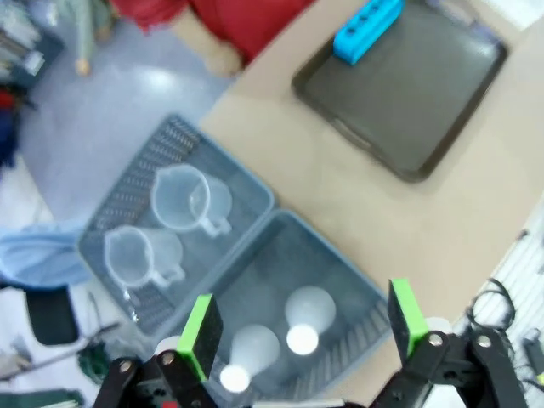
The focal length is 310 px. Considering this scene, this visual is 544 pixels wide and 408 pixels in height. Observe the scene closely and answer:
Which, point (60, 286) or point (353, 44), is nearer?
point (353, 44)

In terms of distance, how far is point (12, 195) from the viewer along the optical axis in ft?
6.183

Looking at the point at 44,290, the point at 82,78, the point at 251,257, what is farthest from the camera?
the point at 82,78

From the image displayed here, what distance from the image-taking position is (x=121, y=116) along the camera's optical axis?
1.676 metres

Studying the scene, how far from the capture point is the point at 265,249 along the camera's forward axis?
519 millimetres

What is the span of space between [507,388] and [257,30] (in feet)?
2.307

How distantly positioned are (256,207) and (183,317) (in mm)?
219

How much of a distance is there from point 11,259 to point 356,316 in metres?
1.314

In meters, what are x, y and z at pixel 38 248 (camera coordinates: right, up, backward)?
(-1.030, -0.174, -1.065)

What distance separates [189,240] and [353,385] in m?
0.400

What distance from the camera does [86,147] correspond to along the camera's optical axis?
1725 mm

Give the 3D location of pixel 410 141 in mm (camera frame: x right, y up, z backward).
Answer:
(233, 115, -484)

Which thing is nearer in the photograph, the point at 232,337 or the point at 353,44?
the point at 353,44

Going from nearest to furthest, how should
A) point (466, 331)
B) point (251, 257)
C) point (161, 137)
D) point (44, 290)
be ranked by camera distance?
point (161, 137) < point (251, 257) < point (466, 331) < point (44, 290)

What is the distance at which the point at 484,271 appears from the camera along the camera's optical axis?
0.449 metres

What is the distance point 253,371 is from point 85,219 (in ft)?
5.667

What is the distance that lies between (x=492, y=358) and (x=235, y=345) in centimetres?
44.6

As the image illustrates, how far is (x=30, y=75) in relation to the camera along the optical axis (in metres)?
1.790

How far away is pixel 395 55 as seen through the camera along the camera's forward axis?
0.496 metres

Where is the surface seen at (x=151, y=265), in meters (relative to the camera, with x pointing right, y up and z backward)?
(-0.186, -0.086, -0.438)

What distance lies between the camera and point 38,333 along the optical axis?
47.70 inches

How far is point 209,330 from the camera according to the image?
0.125 metres

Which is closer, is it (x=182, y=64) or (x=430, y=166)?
(x=430, y=166)
